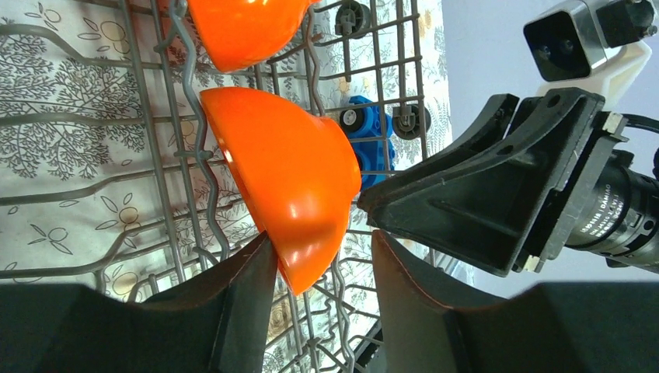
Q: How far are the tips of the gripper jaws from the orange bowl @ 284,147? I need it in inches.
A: The orange bowl @ 284,147 sits 1.6 inches from the gripper's fingertips.
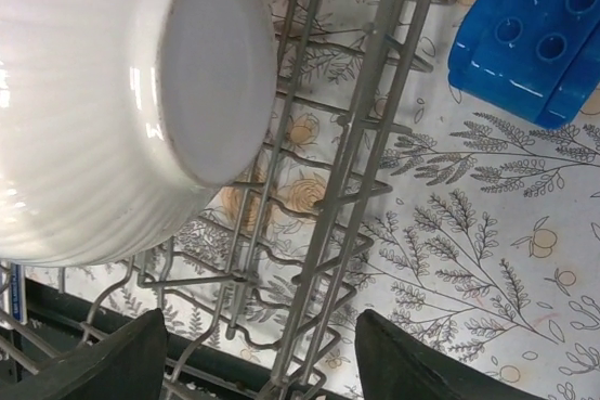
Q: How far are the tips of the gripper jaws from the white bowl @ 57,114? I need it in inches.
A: The white bowl @ 57,114 sits 3.3 inches from the gripper's fingertips.
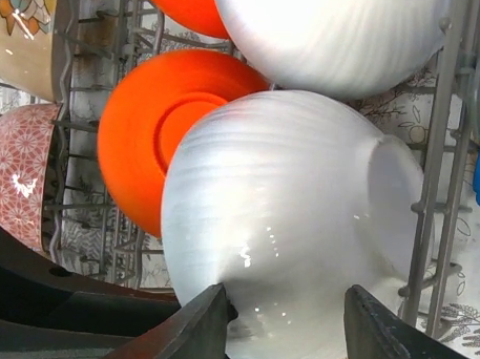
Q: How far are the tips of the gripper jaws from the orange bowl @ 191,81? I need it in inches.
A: The orange bowl @ 191,81 sits 5.1 inches from the gripper's fingertips.
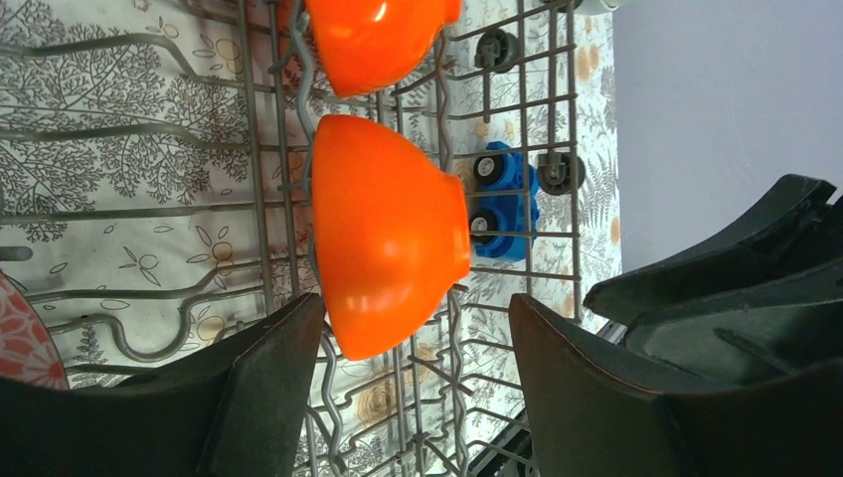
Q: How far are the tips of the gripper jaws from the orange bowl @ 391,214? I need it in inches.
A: The orange bowl @ 391,214 sits 1.4 inches from the gripper's fingertips.
